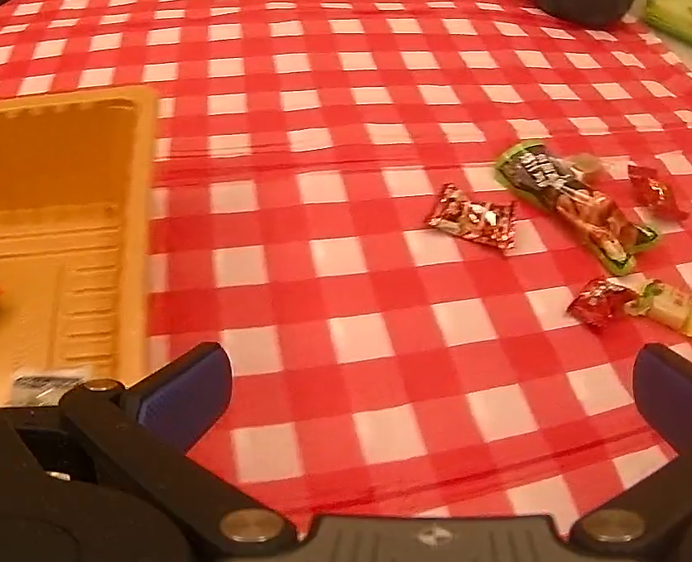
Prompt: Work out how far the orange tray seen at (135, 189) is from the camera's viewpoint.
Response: 277 millimetres.

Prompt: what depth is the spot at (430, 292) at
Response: 332 millimetres.

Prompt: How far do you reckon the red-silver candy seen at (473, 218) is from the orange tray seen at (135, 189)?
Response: 194 millimetres.

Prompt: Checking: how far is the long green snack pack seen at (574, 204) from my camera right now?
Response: 358 millimetres.

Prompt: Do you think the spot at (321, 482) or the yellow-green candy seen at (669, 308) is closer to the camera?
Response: The spot at (321, 482).

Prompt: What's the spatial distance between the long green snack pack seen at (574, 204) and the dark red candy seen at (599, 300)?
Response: 74 millimetres.

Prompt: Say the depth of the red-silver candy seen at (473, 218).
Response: 359 millimetres.

